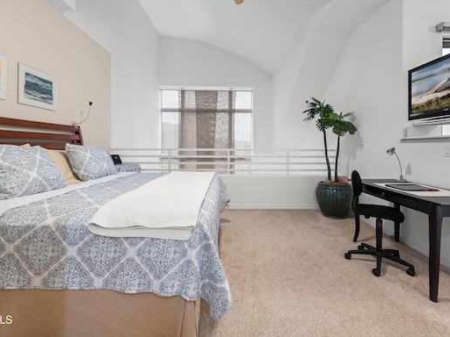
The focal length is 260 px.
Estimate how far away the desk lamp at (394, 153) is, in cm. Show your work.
Edge pixels: (389, 148), (404, 181)
Actual size ≈ 37.1 cm
Size in the image = sqrt((404 - 389)^2 + (181 - 148)^2) = 36 px
Depth = focal length * actual size / size in the image = 260 * 37.1 / 36 = 267.9 cm
